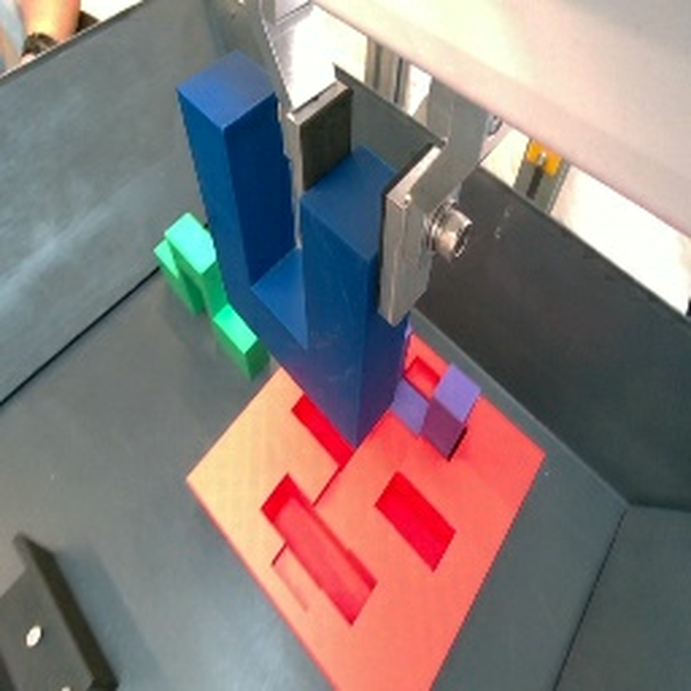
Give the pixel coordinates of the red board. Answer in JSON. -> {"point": [244, 462]}
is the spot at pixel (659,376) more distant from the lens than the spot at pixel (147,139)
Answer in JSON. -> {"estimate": false}
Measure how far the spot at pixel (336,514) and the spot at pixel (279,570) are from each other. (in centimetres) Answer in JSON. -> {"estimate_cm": 6}
